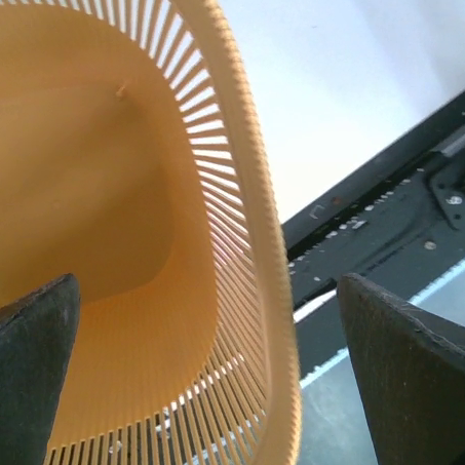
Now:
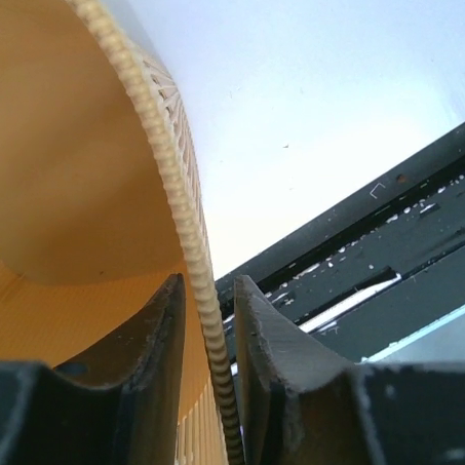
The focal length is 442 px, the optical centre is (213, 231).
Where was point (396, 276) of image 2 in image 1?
[339, 287]
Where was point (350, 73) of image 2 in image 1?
[288, 112]
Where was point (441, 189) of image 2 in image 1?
[369, 207]
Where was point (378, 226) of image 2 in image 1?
[320, 241]
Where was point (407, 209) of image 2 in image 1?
[342, 226]
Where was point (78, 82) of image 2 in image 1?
[54, 118]
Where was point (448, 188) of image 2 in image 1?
[374, 206]
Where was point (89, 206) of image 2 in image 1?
[60, 233]
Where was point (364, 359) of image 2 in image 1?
[318, 368]
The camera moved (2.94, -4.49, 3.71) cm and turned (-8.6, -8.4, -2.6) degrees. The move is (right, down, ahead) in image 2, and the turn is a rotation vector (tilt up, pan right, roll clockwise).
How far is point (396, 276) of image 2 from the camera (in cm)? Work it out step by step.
Match in image 1: (339, 287)
Lens distortion: small
With the camera's turn undone = (339, 287) rotated by (8.6, 8.4, 2.6) degrees = (410, 229)
Parallax in y = 229 − 276 = -47 px
Pixels from centre = 229 − 231 = -2 px
Depth = (focal length × move down − pixels from centre × move ahead) ÷ parallax = (442 × (-4.49) − (-2) × 3.71) ÷ (-47) = (-1984.58 − (-7.42)) ÷ (-47) = -1977.16 ÷ (-47) = 42.1 cm
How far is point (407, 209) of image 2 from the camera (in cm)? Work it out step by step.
Match in image 1: (342, 226)
Lens distortion: small
With the camera's turn undone = (342, 226) rotated by (8.6, 8.4, 2.6) degrees = (420, 165)
Parallax in y = 165 − 209 = -44 px
Pixels from centre = 165 − 231 = -66 px
Depth = (focal length × move down − pixels from centre × move ahead) ÷ parallax = (442 × (-4.49) − (-66) × 3.71) ÷ (-44) = (-1984.58 − (-244.86)) ÷ (-44) = -1739.72 ÷ (-44) = 39.5 cm
